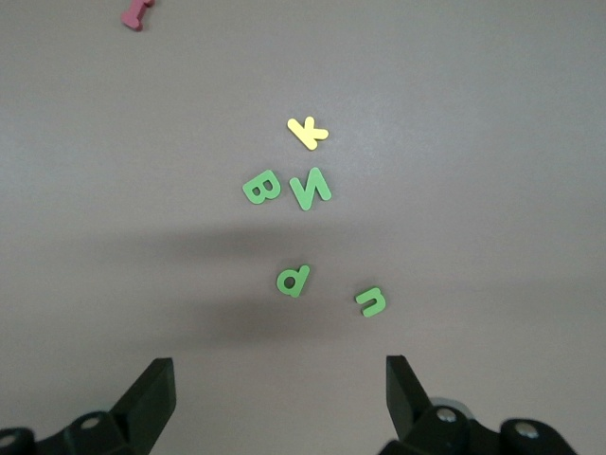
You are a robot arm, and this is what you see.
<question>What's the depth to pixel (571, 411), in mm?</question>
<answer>361</answer>
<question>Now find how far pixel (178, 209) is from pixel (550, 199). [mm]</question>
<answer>343</answer>
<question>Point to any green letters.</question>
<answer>(301, 279)</answer>
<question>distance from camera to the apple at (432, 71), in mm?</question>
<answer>can't see any apple</answer>
